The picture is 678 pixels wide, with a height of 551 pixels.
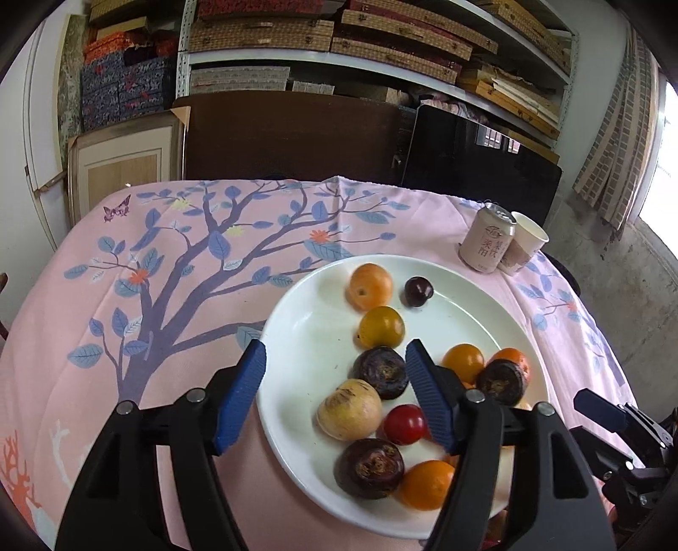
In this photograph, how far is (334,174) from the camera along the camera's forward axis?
38.76 inches

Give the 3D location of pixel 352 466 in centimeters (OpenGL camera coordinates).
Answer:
(1.0, -10.7, -12.1)

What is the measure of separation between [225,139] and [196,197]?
647 mm

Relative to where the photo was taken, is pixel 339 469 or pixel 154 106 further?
pixel 154 106

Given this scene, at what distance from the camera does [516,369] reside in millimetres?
149

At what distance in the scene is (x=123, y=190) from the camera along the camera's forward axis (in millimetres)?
359

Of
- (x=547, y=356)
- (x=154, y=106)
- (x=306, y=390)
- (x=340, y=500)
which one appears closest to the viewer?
(x=340, y=500)

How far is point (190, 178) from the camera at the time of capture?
2.841ft

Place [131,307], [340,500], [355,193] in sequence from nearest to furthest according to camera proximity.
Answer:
[340,500] < [131,307] < [355,193]

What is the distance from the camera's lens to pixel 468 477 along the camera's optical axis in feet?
0.137

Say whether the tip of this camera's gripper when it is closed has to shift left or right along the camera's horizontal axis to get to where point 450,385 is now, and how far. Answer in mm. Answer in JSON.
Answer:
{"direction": "right", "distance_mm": 41}

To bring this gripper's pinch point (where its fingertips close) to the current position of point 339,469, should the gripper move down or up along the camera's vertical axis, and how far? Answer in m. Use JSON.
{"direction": "down", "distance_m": 0.078}

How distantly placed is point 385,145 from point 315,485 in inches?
42.33

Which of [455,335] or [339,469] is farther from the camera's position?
[455,335]

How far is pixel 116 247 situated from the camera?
256 mm

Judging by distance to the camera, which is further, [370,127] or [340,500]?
[370,127]

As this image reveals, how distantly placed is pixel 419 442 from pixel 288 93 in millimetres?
1033

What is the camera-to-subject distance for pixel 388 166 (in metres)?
0.994

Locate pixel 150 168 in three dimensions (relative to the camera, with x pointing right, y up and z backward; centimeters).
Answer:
(-71.0, 42.5, -75.1)

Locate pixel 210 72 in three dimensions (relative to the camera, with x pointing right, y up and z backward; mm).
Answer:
(-476, 794, -676)

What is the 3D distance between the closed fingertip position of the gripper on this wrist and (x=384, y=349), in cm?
7.1

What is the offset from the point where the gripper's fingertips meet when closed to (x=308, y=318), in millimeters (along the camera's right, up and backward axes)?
(-22, 3, -82)

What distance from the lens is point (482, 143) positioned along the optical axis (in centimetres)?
86.3

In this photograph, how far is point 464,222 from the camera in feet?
1.463

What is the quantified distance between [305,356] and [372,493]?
113 millimetres

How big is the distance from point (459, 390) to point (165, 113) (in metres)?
1.115

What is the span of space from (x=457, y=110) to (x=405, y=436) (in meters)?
1.228
